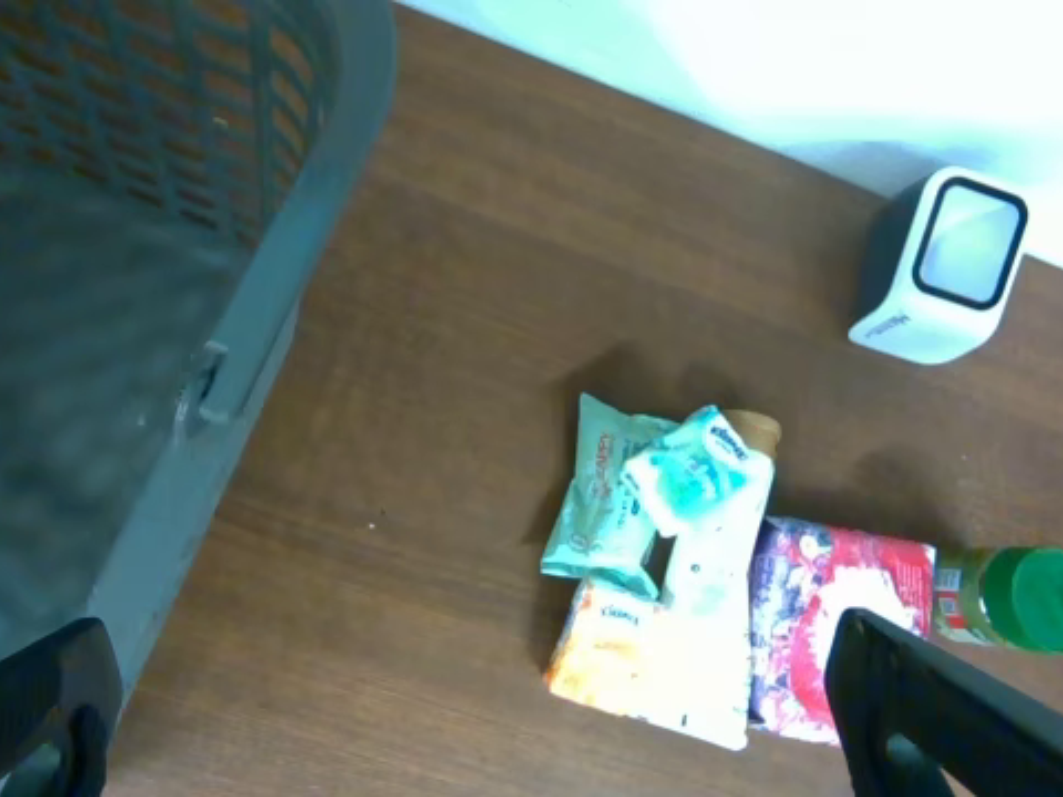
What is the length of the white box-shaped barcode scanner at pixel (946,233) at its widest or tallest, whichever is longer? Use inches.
6 in
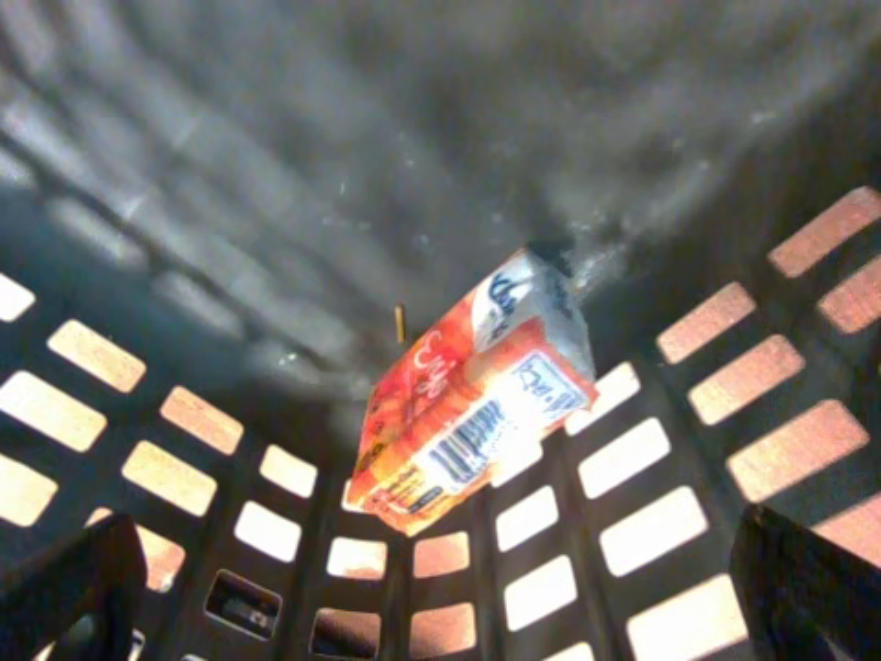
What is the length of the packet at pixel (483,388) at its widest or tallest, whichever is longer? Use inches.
3 in
